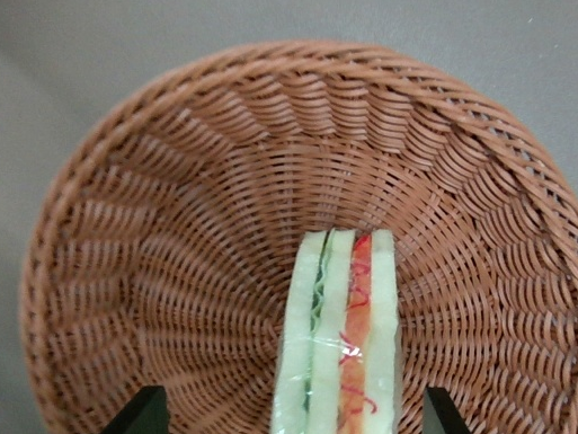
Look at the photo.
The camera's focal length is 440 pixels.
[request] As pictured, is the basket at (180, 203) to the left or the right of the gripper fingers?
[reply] left
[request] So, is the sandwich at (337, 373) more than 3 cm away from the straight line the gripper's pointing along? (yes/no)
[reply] no
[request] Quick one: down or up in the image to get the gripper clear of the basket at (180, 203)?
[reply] down
